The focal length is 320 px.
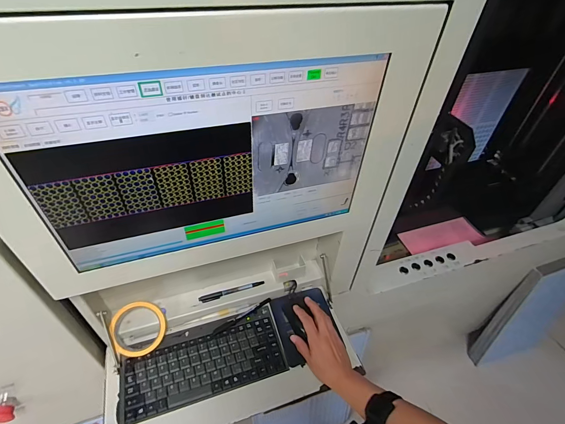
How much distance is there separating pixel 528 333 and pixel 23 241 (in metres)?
1.898

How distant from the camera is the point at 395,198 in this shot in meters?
0.546

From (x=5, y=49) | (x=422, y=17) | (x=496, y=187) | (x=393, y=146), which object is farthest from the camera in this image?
(x=496, y=187)

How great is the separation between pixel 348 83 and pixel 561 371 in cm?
176.3

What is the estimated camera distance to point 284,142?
0.400 metres

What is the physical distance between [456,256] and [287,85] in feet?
2.597

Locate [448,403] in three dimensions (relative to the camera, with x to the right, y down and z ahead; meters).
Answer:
(0.818, 0.944, 1.566)

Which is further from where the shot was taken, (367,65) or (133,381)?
(133,381)

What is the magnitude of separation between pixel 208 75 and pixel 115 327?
0.503 meters

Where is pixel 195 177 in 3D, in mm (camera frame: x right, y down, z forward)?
(-107, -42, 390)

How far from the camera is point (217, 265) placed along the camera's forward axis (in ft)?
2.240

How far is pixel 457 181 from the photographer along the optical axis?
1.181 m

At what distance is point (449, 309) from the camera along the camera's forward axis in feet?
4.727

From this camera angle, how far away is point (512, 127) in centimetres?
105.5

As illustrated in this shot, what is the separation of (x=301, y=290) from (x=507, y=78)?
0.854 metres

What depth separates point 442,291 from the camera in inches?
55.85

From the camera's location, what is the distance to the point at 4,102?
0.271 meters

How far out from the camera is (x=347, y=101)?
39.0 cm

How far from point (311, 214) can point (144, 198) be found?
25.2 cm

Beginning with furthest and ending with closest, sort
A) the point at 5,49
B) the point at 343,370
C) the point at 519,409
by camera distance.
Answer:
1. the point at 519,409
2. the point at 343,370
3. the point at 5,49

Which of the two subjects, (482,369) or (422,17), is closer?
(422,17)

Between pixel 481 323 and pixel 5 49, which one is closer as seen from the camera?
pixel 5 49

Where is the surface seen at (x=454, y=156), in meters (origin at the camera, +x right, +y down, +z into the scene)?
(0.464, -0.149, 0.854)
